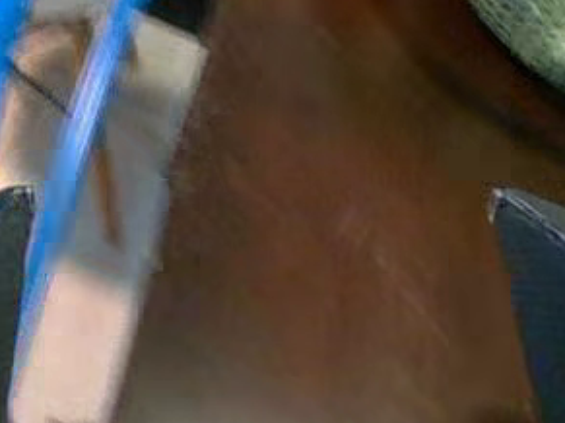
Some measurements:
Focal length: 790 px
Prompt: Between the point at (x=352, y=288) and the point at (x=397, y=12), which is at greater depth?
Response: the point at (x=397, y=12)

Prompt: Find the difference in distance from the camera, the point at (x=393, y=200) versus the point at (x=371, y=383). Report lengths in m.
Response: approx. 0.053m

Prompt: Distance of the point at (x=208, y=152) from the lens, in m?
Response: approx. 0.360m

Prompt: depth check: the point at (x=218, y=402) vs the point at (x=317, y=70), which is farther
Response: the point at (x=317, y=70)

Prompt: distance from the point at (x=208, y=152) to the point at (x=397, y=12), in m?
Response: approx. 0.151m

